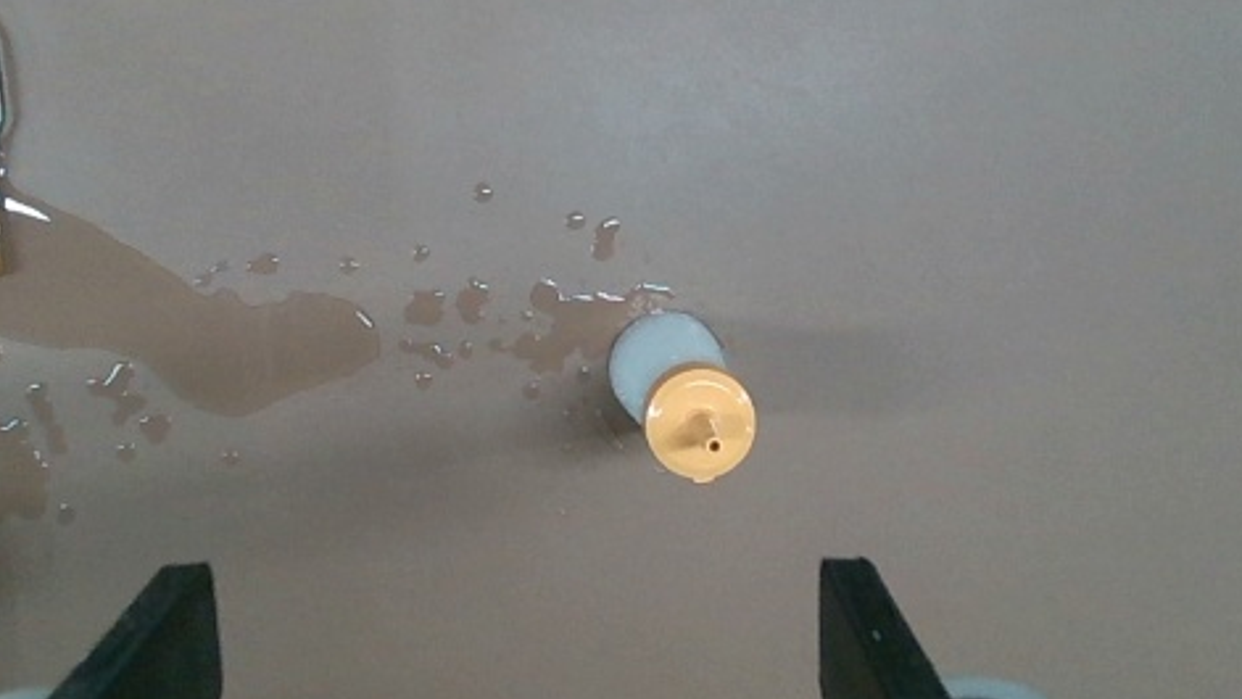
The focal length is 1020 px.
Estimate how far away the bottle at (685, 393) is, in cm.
49.5
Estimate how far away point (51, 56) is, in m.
0.63
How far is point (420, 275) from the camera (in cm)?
63.9
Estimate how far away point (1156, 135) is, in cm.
65.3
